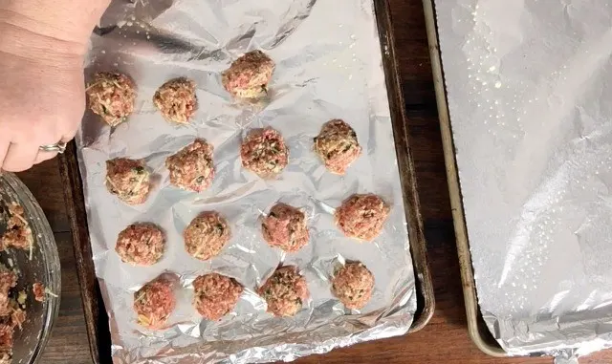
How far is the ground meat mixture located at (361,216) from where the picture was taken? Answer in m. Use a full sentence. The ground meat mixture located at (361,216) appears at a camera distance of 0.763 m.
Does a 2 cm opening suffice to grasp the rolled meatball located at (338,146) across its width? No.
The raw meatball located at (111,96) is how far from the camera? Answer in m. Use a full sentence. From where the picture was taken, the raw meatball located at (111,96) is about 0.745 m away.
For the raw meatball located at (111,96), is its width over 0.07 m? No.
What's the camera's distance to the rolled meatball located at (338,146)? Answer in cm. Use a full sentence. The z-distance from the camera to the rolled meatball located at (338,146) is 76.0 cm.
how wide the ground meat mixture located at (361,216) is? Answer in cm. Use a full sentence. In reality, the ground meat mixture located at (361,216) is 4.4 cm wide.
